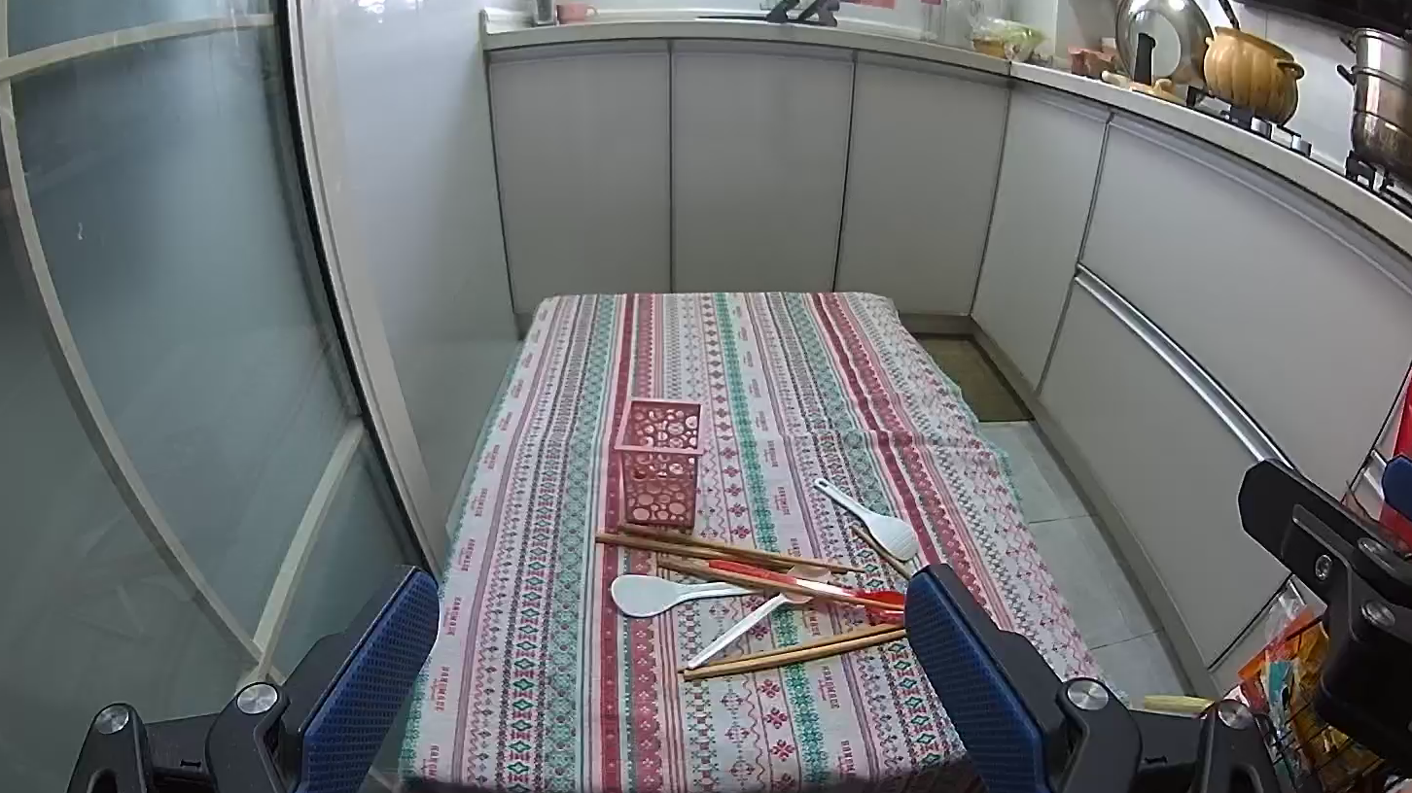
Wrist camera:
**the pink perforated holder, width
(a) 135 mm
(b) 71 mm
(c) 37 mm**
b

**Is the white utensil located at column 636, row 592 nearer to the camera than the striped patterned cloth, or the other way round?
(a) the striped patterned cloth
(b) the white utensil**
a

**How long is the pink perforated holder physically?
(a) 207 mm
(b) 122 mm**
b

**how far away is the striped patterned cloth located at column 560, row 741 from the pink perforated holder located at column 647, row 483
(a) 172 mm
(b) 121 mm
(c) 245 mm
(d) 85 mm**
c

